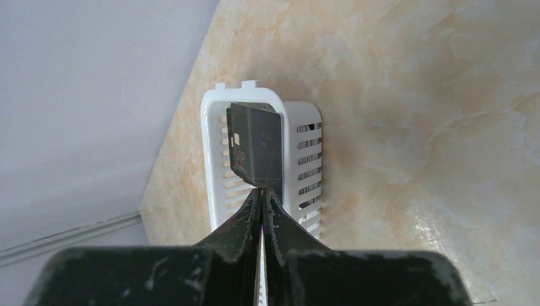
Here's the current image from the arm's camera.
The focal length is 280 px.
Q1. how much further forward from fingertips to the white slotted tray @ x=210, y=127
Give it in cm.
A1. 8.1

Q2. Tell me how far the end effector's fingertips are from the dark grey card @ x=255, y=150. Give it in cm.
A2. 4.7

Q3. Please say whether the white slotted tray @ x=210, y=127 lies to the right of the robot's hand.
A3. No.

